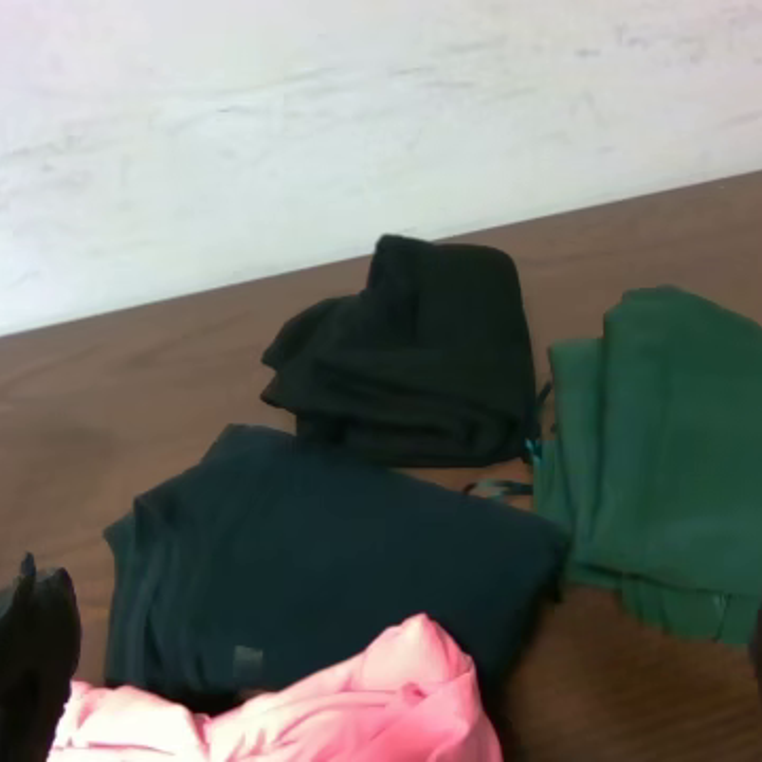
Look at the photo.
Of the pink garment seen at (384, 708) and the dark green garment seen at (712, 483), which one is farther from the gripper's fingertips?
The dark green garment.
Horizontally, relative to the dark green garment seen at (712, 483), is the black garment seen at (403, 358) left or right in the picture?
Left.
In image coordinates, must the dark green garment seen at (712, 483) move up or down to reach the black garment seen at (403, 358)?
Up.
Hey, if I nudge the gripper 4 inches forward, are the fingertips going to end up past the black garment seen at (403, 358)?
No.
